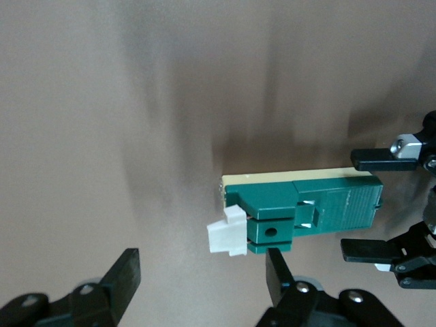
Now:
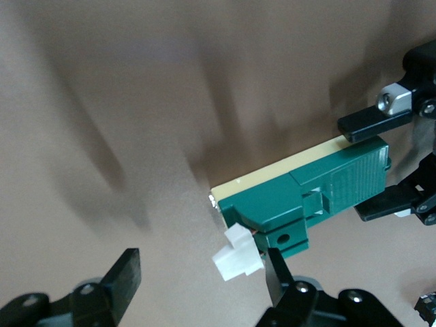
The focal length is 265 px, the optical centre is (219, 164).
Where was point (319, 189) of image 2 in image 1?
[313, 202]
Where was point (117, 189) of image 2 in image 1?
[149, 148]
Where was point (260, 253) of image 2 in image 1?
[248, 239]
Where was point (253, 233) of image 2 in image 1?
[247, 217]
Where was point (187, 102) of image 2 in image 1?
[228, 95]
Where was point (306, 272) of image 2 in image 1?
hidden
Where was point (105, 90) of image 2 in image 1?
[171, 66]
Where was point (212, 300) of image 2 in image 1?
[188, 286]
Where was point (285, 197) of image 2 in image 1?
[283, 197]
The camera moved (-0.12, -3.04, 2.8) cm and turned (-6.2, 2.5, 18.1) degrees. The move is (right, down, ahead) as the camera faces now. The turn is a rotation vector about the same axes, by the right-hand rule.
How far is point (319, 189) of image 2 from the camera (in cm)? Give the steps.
Same point in image 1: (313, 202)
Lens distortion: small
Corrected for the turn = (313, 202) rotated by (6.2, -2.5, -18.1) degrees = (303, 145)
Shift in y = 145 - 189 = -44 px
Pixels from centre = 145 - 164 = -19 px
Depth = (focal length * move down - pixels from centre * move ahead) / shift = (265 * (-3.04) - (-19) * 2.8) / (-44) = (-805.6 - (-53.2)) / (-44) = -752.4 / (-44) = 17.1 cm
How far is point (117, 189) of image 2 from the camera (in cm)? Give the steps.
Same point in image 1: (149, 148)
Lens distortion: small
Corrected for the turn = (149, 148) rotated by (6.2, -2.5, -18.1) degrees = (130, 144)
Shift in y = 144 - 189 = -45 px
Pixels from centre = 144 - 164 = -20 px
Depth = (focal length * move down - pixels from centre * move ahead) / shift = (265 * (-3.04) - (-20) * 2.8) / (-45) = (-805.6 - (-56)) / (-45) = -749.6 / (-45) = 16.7 cm
